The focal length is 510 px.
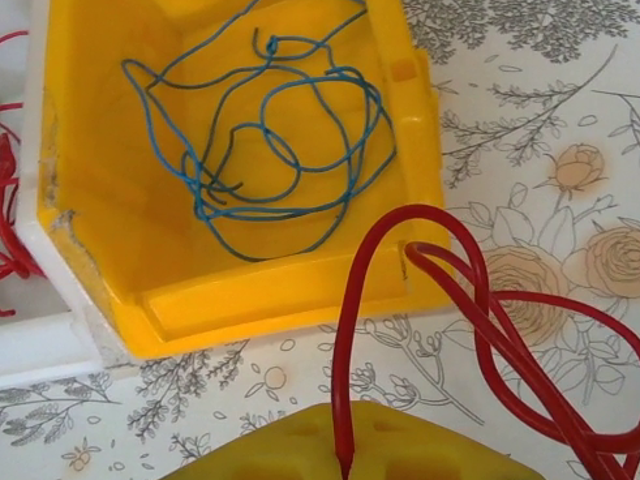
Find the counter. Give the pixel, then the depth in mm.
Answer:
(595,77), 198 mm

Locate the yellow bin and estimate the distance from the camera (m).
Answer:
(231, 299), 0.173 m

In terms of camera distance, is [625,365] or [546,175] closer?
[625,365]

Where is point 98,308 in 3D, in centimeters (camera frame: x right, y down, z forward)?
(-7.6, 2.3, 17.6)

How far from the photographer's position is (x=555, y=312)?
18.0 centimetres

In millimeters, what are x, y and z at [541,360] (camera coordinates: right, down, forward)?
(78, 43, 177)

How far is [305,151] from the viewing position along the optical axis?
0.226 metres

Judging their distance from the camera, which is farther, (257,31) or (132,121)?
(257,31)

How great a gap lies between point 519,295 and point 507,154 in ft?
0.187

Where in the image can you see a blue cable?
[270, 142]

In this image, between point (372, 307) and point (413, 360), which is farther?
point (413, 360)

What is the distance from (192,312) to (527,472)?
13.3 centimetres

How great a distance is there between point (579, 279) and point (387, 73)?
10.5cm

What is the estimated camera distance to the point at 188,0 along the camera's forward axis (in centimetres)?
24.5

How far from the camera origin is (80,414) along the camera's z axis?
0.229m

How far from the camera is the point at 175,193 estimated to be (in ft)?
0.719

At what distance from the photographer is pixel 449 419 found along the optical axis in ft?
0.595

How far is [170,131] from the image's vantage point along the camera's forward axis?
0.741 ft

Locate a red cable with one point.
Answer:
[503,338]

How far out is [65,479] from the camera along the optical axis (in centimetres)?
22.2

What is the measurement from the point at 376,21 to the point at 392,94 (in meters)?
0.025
